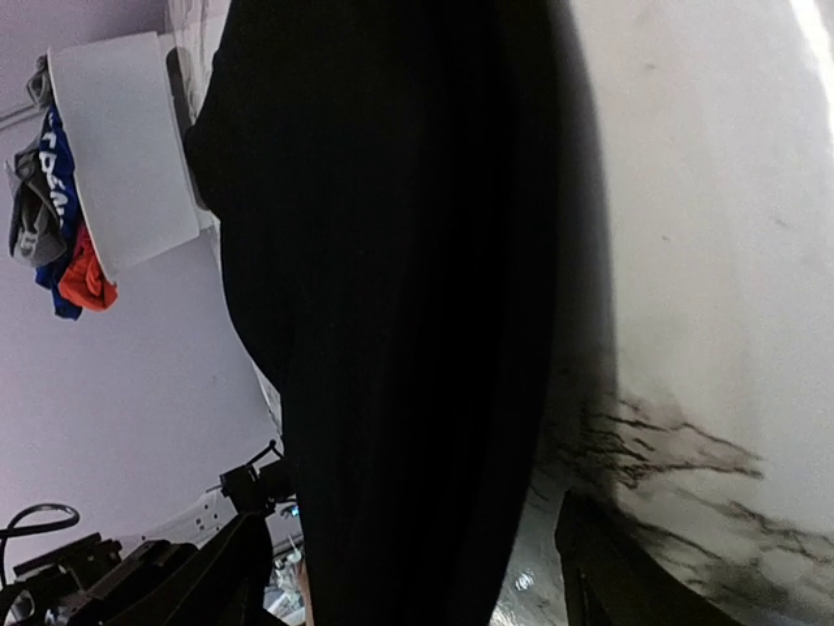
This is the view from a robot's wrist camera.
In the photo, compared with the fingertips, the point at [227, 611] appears lower.
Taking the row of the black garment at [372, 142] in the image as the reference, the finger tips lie below it.
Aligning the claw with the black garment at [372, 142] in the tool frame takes 0.01 m left and 0.08 m up.
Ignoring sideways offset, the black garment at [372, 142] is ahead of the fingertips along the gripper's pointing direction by 0.04 m.
